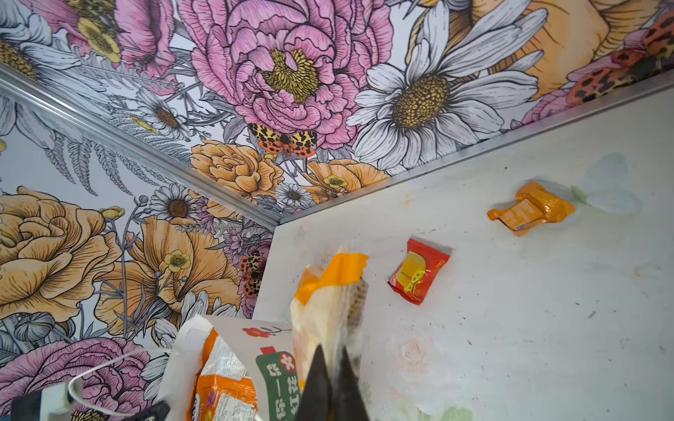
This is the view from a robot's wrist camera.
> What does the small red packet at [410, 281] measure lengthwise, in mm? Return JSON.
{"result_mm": 95}
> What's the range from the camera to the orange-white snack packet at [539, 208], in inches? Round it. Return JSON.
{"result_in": 13}
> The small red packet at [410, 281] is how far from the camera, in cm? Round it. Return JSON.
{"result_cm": 40}
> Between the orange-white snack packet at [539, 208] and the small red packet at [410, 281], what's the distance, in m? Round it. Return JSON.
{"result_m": 0.20}
